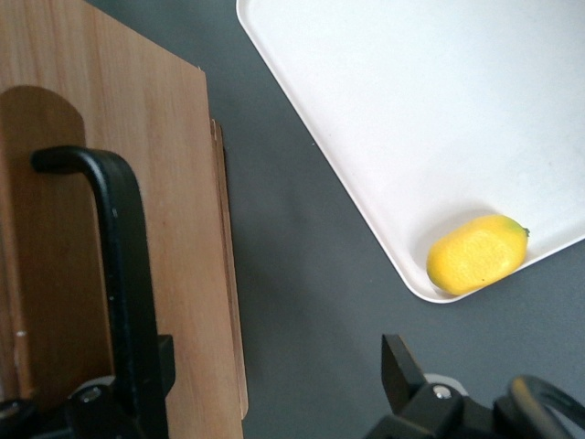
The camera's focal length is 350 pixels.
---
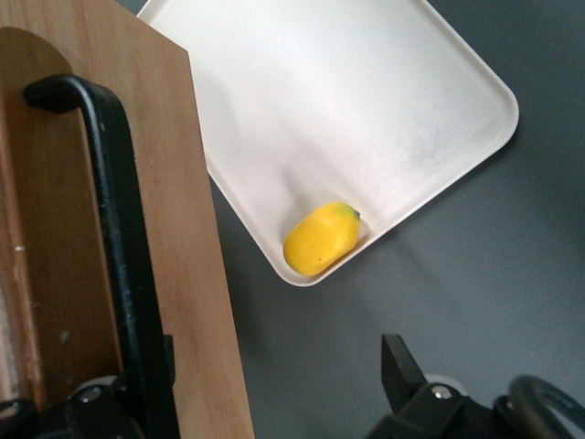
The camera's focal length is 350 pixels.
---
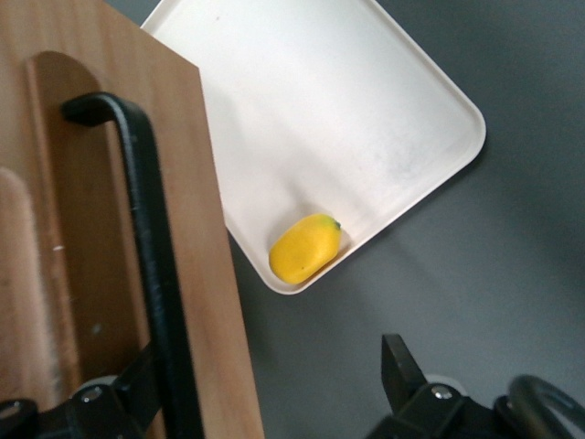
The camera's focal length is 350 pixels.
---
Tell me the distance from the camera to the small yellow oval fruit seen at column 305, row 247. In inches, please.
13.0 inches.
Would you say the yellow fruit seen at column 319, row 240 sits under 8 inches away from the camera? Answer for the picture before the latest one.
No.
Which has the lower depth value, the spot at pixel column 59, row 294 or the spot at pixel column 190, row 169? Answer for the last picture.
The spot at pixel column 59, row 294.
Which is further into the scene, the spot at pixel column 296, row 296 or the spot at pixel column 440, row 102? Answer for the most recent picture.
The spot at pixel column 296, row 296.
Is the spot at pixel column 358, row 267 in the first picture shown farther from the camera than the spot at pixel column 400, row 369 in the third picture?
Yes.
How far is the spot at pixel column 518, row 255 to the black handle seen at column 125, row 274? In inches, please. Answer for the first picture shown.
10.9 inches.
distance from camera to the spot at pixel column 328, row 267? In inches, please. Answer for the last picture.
14.1 inches.
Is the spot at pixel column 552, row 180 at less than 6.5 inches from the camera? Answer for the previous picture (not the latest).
No.
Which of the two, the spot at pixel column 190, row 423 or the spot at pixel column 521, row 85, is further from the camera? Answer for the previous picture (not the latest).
The spot at pixel column 521, row 85.
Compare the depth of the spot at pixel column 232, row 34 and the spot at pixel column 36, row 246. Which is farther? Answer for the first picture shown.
The spot at pixel column 232, row 34.
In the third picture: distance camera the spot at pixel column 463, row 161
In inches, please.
12.3 inches.
